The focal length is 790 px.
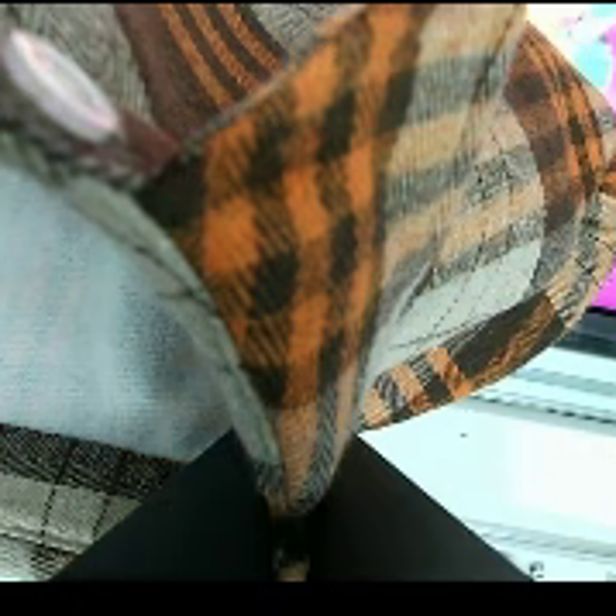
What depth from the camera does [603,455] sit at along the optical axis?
1.493ft

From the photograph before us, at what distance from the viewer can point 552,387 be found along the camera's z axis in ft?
1.44

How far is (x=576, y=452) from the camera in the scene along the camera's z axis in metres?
0.45

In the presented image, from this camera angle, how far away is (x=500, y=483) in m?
0.46

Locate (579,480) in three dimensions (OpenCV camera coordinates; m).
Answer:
(0.158, 0.100, 0.461)

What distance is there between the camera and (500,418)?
447mm

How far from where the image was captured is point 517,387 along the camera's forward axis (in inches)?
17.30

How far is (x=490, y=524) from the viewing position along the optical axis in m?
0.47

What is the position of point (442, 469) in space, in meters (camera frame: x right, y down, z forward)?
(0.078, 0.094, 0.459)

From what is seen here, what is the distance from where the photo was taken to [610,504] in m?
0.47

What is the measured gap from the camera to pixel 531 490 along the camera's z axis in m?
0.46
